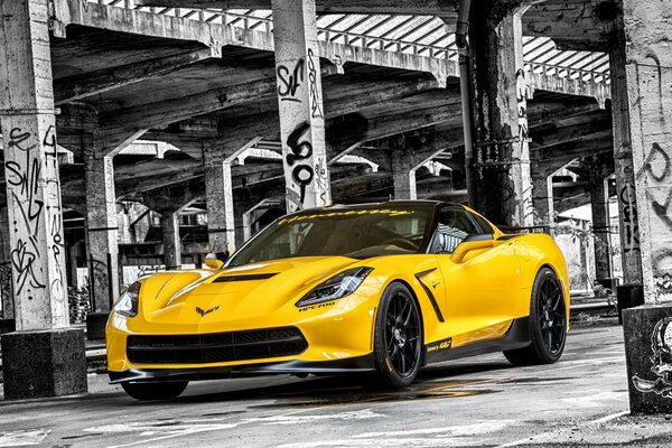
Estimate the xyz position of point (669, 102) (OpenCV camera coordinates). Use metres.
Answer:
(1.68, -0.61, 6.86)

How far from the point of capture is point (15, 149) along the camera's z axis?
466 inches

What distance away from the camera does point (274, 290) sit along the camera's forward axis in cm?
883

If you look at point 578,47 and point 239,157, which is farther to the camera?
point 239,157

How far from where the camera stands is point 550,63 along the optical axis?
49.9 m

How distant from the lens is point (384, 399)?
8.28 meters

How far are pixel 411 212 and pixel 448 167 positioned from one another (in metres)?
54.6

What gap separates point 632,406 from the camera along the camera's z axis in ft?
22.0

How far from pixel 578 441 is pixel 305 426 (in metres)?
1.69

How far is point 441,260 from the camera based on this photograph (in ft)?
32.2

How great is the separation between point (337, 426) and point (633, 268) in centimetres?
1672

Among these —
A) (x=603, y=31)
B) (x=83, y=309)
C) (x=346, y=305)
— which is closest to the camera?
(x=346, y=305)

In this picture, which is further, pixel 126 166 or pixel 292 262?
pixel 126 166

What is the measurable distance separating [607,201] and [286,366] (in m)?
58.7

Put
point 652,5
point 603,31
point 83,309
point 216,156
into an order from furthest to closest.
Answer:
point 83,309 > point 216,156 > point 603,31 > point 652,5

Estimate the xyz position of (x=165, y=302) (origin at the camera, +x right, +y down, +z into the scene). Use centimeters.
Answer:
(-115, 53, 918)

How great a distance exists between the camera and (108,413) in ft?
28.7

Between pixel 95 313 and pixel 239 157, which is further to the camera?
pixel 239 157

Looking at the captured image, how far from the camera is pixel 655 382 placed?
21.9ft

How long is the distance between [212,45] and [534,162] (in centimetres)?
3167

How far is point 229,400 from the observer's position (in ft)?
30.1

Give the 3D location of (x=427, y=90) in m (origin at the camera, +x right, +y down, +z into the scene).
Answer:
(2.80, -4.10, 41.81)

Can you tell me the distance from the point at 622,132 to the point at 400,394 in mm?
15474
